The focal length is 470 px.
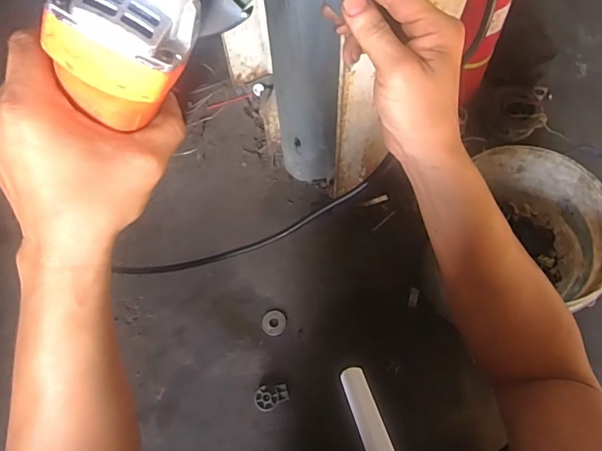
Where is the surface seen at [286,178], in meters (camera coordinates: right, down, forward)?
(-0.029, -0.098, 0.979)

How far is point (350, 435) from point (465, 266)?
1.675ft

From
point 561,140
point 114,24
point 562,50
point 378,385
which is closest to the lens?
point 114,24

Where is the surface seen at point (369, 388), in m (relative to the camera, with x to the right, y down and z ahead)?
(0.118, 0.279, 0.793)

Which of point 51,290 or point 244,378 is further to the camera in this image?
point 244,378

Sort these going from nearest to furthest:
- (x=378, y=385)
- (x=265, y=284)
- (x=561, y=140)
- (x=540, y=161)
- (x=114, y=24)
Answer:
(x=114, y=24), (x=540, y=161), (x=378, y=385), (x=265, y=284), (x=561, y=140)

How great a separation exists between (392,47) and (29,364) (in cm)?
30.0

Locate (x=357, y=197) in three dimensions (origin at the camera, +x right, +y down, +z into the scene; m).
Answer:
(0.114, -0.055, 0.925)

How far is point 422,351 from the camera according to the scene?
815mm

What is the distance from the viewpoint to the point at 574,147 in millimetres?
1003

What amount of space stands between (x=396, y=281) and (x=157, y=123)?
652 mm

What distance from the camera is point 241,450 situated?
29.80 inches

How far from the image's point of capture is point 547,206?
30.82 inches

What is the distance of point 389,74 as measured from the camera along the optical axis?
0.298m

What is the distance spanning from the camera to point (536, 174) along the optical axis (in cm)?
74.8

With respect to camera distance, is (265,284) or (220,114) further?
(220,114)

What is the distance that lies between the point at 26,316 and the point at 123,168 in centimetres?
11.0

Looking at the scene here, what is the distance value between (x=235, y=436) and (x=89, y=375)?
52.9 cm

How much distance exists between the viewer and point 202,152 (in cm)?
101.4

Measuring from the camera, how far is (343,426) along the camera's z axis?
0.768 metres

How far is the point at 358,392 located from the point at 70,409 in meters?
0.571

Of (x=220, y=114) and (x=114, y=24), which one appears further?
(x=220, y=114)

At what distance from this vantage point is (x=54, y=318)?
0.932 feet
